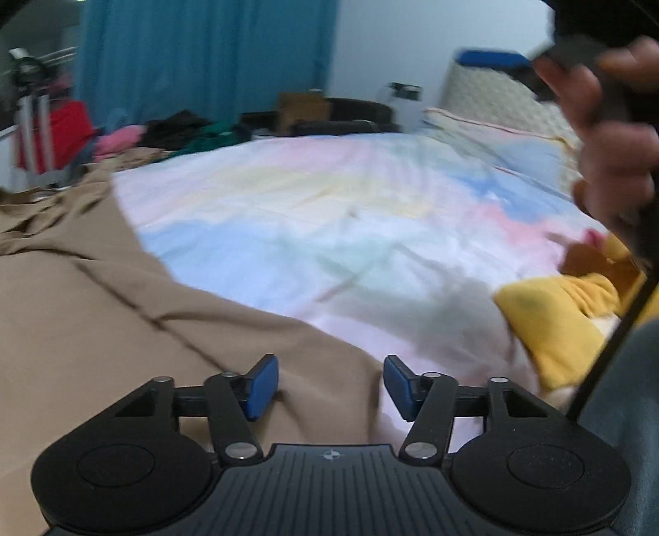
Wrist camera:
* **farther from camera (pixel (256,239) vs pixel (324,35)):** Pixel (324,35).
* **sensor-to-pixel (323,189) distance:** 47 cm.
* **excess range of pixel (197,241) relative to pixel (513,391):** 22 cm.
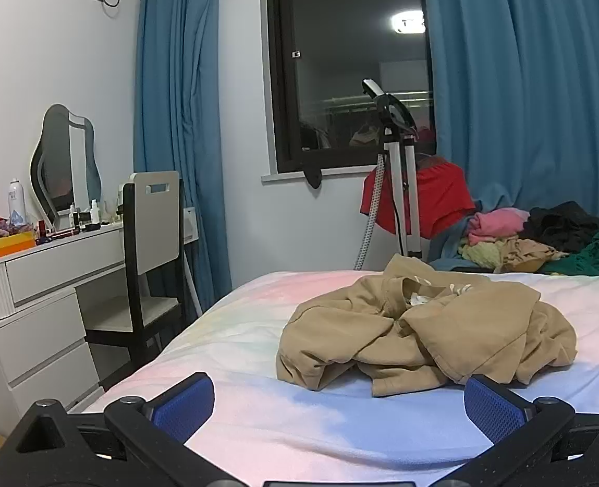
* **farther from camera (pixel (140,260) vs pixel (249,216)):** Pixel (249,216).
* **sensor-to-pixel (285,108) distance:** 192 cm.
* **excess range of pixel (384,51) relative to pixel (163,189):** 29 cm.
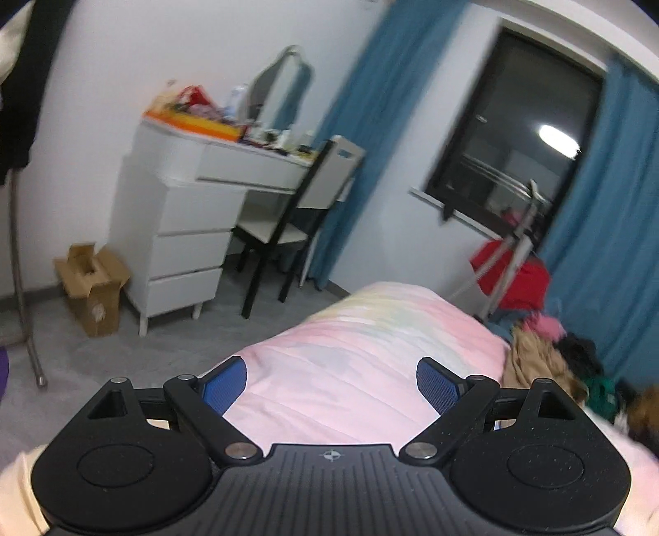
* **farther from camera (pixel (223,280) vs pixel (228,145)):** Pixel (223,280).
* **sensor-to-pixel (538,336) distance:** 126 cm.
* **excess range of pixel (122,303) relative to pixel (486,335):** 46 cm.
